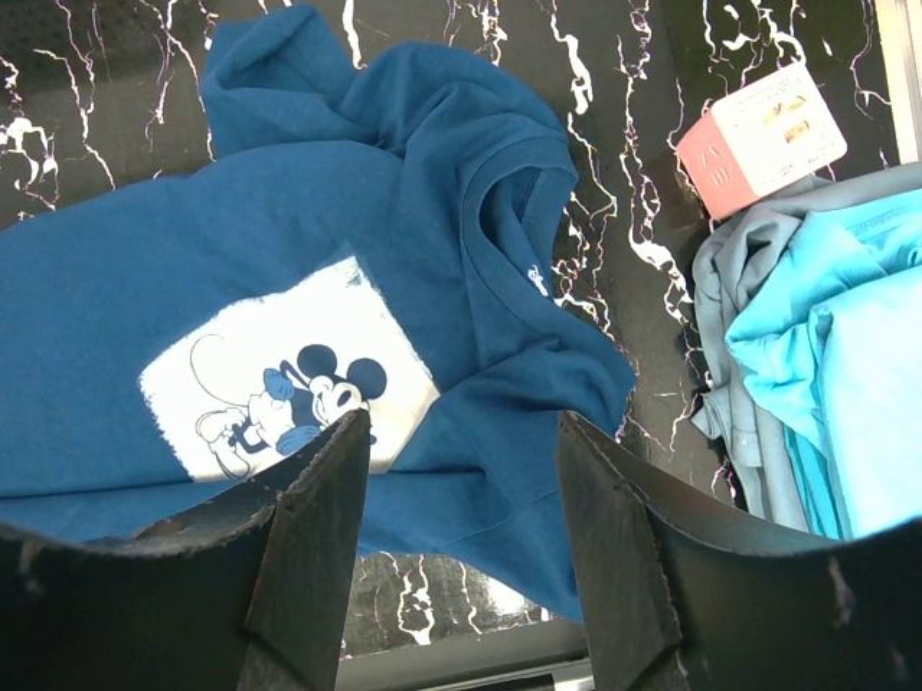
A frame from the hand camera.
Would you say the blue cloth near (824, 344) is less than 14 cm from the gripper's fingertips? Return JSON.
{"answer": false}
